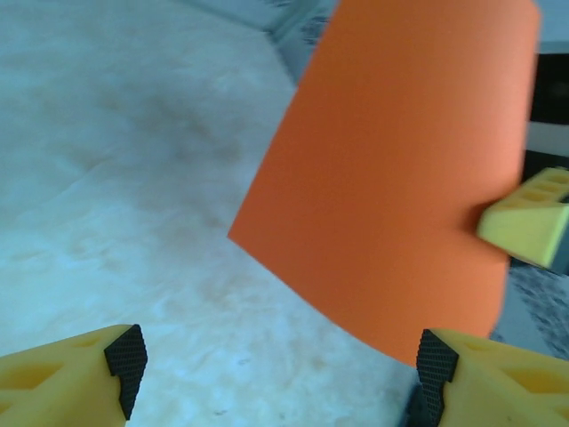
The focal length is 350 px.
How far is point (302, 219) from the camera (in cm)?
20.5
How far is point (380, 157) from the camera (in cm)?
17.7
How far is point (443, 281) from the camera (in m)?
0.20
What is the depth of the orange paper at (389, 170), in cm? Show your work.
Actual size ≈ 13.1 cm
Endpoints: (268, 153), (512, 188)
Apparent size = sqrt((512 - 268)^2 + (188 - 153)^2) = 246 px
Depth = focal length * actual size / apparent size = 350 * 13.1 / 246 = 18.6 cm
